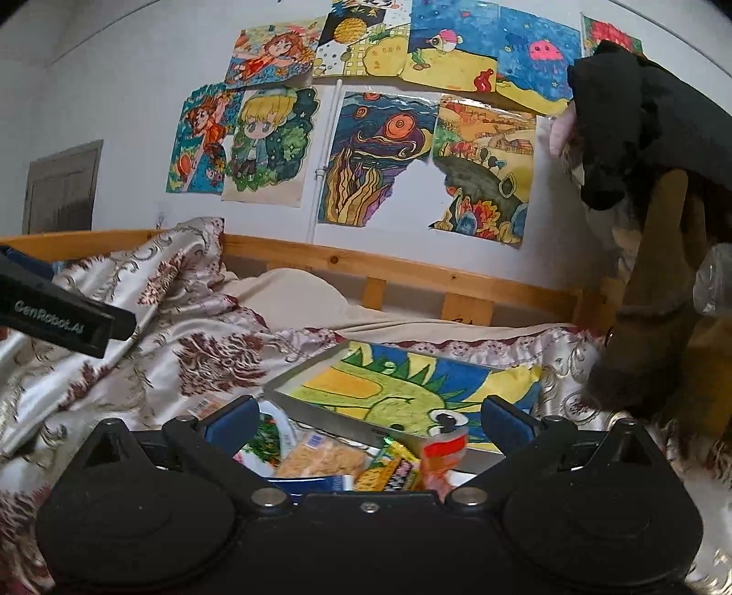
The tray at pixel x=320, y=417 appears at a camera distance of 0.41 m.
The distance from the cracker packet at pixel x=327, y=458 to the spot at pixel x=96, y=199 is 1.40 m.
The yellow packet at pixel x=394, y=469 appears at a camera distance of 0.31 m.
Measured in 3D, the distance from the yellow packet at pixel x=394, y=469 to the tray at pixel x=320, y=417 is 0.13 m.
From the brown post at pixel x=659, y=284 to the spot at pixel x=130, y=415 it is 0.67 m.
